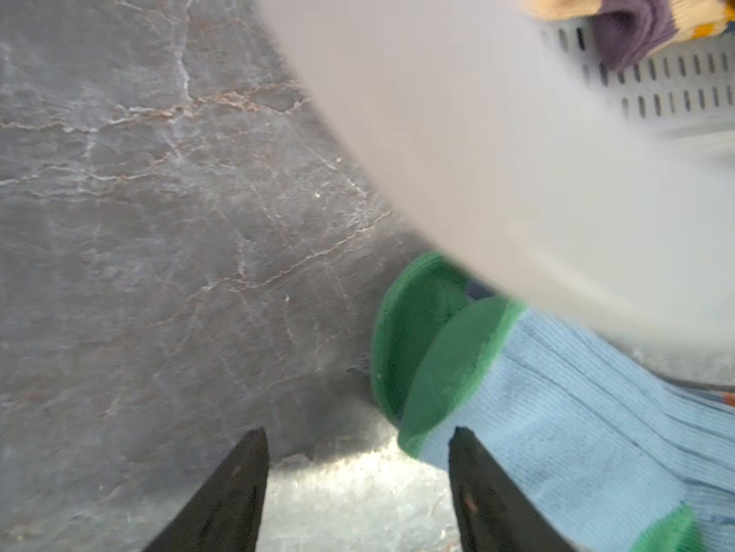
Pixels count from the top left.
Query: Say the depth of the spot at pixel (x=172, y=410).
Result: 107 mm
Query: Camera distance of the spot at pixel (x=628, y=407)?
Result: 147 mm
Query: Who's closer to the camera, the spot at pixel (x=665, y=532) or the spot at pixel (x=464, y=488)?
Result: the spot at pixel (x=464, y=488)
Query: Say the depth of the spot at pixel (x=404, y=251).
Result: 129 mm
